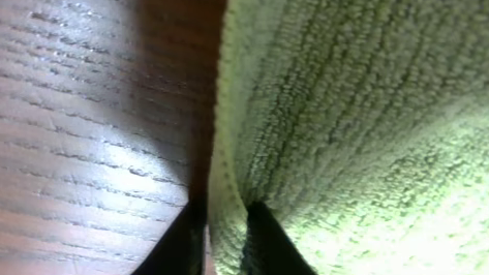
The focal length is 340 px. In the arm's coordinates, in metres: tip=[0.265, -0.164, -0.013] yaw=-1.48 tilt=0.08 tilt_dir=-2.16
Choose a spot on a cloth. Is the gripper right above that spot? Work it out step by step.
Cloth: pixel (385, 65)
Going straight down, the gripper lands at: (217, 215)
Offset right in the picture ≈ 0.036 m
Offset up in the picture ≈ 0.047 m
Picture right, in the arm's axes = (cos(yaw), sin(yaw)) = (cos(-1.48), sin(-1.48)) = (0.091, -0.996)
Picture up, in the arm's axes = (-sin(yaw), cos(yaw)) = (0.996, 0.091)
Move = offset right × picture right + offset up × picture up = 0.036 × (0.091, -0.996) + 0.047 × (0.996, 0.091) = (0.050, -0.032) m
New position = tip + move = (0.265, -0.164) + (0.050, -0.032) = (0.315, -0.196) m
Length of the move = √(0.050² + (-0.032)²) = 0.059 m
Lined up (within 0.02 m)? 0.059 ≥ 0.02, so no
